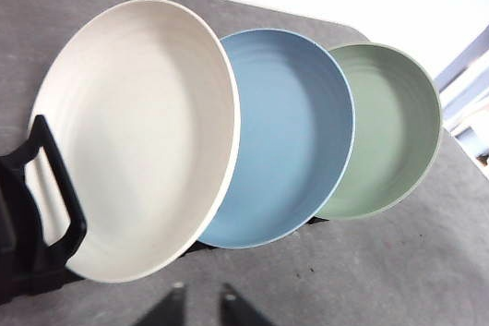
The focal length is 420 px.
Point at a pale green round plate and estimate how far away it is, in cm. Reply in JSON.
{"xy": [394, 91], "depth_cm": 46.9}
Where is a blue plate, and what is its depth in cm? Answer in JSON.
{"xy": [295, 99], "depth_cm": 38.4}
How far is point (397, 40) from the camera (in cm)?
118.6
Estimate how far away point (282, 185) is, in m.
0.376
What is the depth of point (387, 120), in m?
0.472
